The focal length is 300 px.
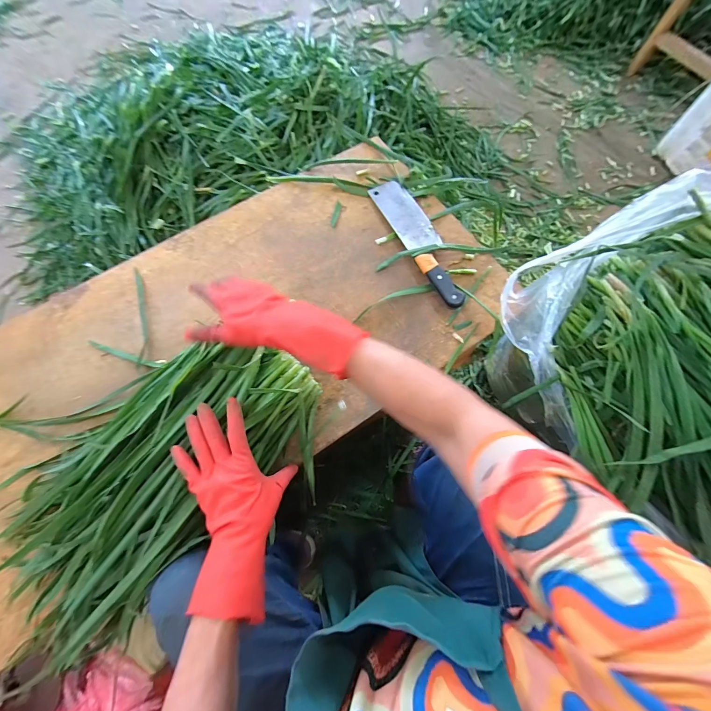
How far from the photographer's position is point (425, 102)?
0.975 metres

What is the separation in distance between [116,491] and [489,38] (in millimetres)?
1888

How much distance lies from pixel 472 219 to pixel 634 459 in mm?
819

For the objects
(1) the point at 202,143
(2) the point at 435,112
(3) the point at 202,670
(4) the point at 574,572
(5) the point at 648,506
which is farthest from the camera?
(2) the point at 435,112

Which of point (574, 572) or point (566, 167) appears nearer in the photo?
point (574, 572)

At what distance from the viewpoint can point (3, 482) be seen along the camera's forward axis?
1.329 feet

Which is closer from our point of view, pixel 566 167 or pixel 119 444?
pixel 119 444

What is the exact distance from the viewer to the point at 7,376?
462 mm

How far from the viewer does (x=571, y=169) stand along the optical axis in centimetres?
101.5

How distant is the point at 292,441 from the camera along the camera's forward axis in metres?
0.423

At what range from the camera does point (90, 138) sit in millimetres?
958

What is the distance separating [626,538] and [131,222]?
111.3 cm

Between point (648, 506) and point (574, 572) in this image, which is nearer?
point (574, 572)

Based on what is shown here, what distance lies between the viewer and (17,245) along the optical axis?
0.952 m

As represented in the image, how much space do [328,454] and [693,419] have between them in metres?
0.604

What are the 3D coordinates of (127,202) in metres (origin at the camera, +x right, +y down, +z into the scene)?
(-0.623, -0.418, 0.820)

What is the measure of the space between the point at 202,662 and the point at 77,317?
0.516m

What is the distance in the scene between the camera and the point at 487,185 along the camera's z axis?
3.218ft

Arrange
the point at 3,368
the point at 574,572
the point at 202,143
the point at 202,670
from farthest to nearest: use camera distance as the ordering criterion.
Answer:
the point at 202,143 → the point at 3,368 → the point at 202,670 → the point at 574,572

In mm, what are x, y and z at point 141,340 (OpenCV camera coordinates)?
(-340, -24, 476)

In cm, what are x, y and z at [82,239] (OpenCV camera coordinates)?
(-79.3, -33.8, 87.2)

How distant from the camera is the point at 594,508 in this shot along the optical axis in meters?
0.176

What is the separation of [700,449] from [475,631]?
33.0 cm
